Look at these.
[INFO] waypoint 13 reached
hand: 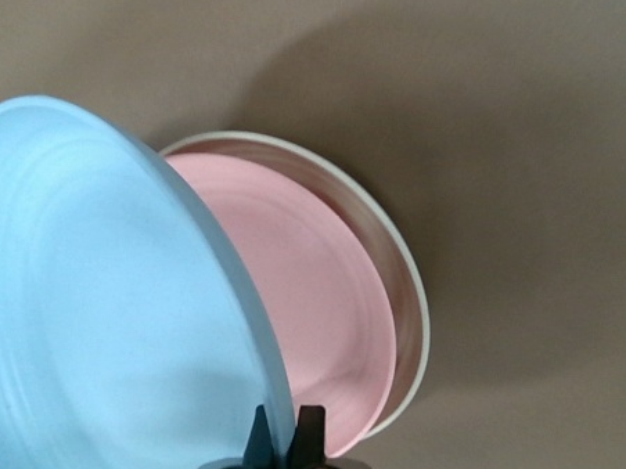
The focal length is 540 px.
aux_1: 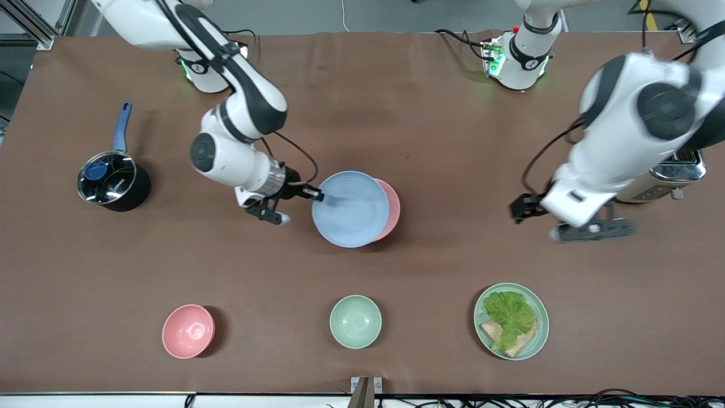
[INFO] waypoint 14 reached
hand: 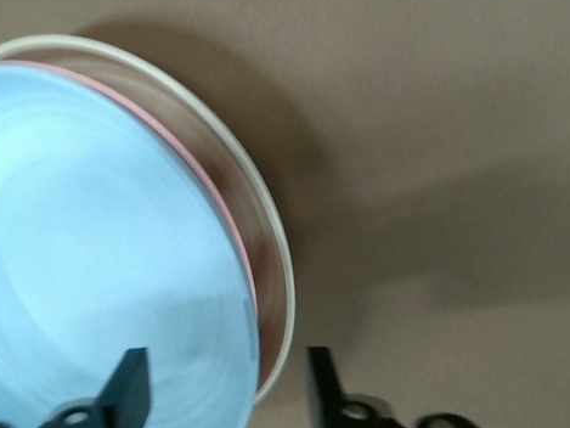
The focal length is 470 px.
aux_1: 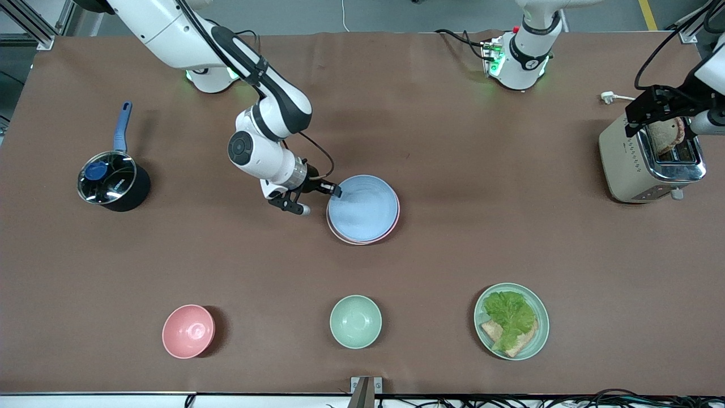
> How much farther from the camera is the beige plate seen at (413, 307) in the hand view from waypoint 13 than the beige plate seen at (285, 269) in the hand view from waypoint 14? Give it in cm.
7.0 centimetres
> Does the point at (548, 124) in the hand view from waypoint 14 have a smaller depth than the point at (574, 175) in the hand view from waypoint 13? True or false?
true
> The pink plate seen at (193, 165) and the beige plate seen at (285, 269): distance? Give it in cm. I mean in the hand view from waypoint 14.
5.4 centimetres
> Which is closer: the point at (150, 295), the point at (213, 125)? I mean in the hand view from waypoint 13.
the point at (150, 295)
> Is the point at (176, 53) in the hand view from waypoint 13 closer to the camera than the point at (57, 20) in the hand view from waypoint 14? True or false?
false
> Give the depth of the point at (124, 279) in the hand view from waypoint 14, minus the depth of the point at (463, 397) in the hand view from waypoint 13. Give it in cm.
-8.8 centimetres
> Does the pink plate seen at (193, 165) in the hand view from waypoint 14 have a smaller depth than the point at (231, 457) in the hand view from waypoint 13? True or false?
true
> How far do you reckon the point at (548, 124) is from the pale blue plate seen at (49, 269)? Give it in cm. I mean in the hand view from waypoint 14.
21.1 centimetres
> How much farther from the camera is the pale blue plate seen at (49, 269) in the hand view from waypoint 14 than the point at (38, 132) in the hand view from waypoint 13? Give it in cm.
3.0 centimetres
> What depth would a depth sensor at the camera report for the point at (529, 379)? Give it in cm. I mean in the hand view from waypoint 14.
18.3 centimetres
